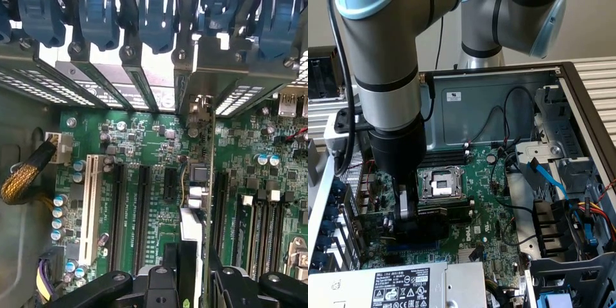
Prompt: Estimate, in the real 3D scene, the distance from the motherboard @ column 158, row 147 to the surface at column 272, row 288. I need it in centimeters.
Response: About 13.8cm

Prompt: how far between the surface at column 225, row 78 and the surface at column 43, row 118
I need it in centimeters.
Response: About 15.4cm

Prompt: From the camera's point of view, is the surface at column 43, row 118 more than 10cm away?
Response: Yes

Prompt: How far apart are the surface at column 231, row 79 and the surface at column 231, row 221 in real space, point to point? I need it in centimeters.
Response: About 13.5cm

Prompt: I'd like the distance from the camera to the motherboard @ column 158, row 147. I need it in centimeters.
Response: About 20.7cm

